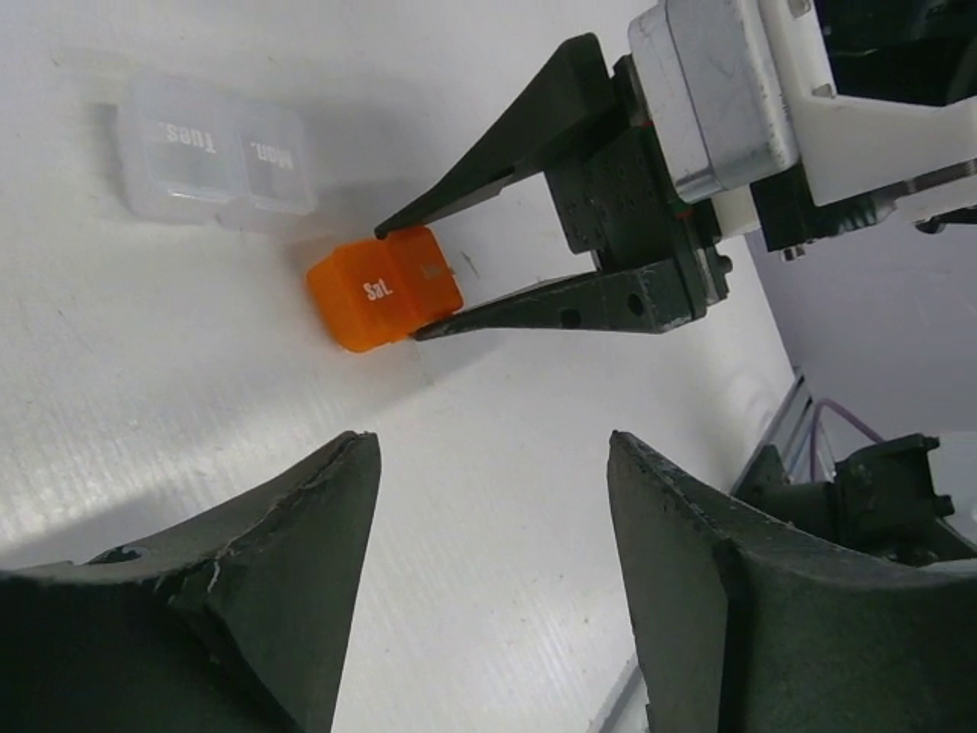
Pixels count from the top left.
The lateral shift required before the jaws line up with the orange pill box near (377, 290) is 43 mm to the left.
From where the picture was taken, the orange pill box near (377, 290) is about 227 mm away.
